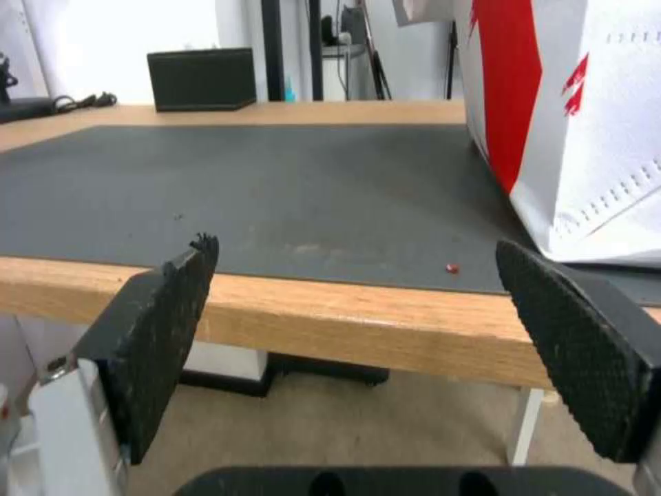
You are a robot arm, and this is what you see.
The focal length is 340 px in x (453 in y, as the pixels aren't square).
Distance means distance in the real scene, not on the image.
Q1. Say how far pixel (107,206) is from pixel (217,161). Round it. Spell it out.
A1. fourteen centimetres

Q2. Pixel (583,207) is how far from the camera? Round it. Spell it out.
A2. twenty-one centimetres

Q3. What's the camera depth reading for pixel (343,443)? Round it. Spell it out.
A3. one hundred four centimetres

